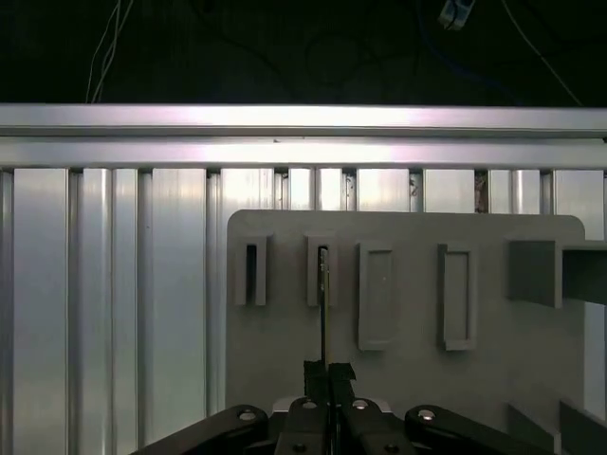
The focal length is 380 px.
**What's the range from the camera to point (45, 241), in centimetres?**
about 21.6 cm

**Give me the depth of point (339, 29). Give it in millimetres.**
about 1054 mm

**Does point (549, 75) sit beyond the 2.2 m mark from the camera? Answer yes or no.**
no

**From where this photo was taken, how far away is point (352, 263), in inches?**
about 8.3 in

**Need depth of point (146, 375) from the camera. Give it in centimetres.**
about 21.8 cm

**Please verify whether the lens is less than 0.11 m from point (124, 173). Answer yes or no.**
no

